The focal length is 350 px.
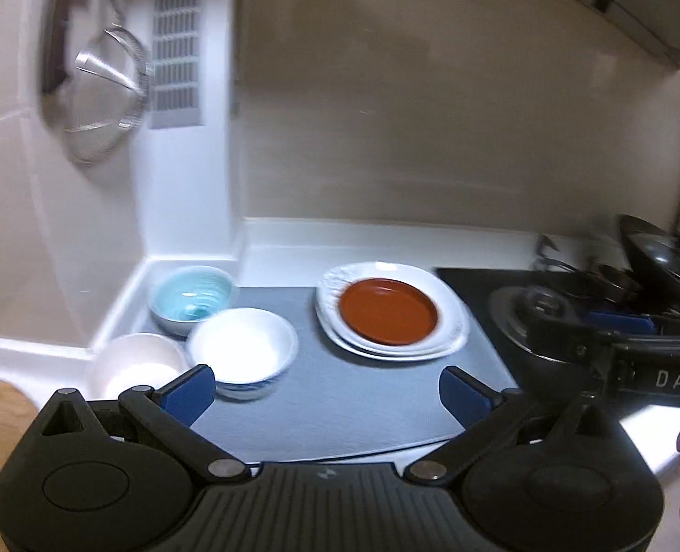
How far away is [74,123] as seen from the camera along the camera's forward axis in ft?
0.775

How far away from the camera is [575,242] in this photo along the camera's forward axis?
0.782 metres

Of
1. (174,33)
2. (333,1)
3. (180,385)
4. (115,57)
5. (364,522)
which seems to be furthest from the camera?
(333,1)

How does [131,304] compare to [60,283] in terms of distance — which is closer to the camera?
[60,283]

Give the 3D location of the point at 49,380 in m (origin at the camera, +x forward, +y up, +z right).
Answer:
(0.311, -0.132, -0.375)

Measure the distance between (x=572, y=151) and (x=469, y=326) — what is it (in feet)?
1.787

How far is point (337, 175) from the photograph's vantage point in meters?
0.627

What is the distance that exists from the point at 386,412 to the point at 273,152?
469 mm

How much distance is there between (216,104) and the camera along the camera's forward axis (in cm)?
40.1

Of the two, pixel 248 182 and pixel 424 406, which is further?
pixel 248 182

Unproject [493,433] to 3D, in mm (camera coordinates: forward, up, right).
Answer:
(71, -37, 37)

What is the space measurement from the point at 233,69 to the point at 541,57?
0.607 metres

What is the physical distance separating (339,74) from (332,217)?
0.913ft

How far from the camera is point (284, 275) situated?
0.587 metres

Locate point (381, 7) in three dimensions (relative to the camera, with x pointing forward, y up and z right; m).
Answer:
(0.464, 0.469, 0.075)

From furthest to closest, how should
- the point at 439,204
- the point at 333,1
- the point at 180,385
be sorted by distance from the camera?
the point at 439,204, the point at 333,1, the point at 180,385

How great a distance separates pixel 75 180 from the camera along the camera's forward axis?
0.898 feet

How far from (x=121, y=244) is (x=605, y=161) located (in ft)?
3.487

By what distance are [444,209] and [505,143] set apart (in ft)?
0.654

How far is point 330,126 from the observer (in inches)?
22.60

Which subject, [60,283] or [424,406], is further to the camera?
[424,406]

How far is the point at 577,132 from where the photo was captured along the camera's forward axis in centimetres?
62.2

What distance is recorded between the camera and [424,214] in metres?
0.694
